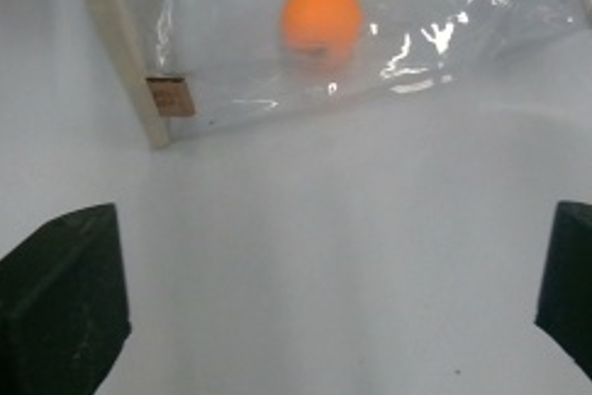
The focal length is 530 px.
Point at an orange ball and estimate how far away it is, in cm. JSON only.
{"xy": [320, 18], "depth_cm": 27.3}
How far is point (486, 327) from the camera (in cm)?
25.6
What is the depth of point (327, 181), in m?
0.28
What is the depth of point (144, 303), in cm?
27.8
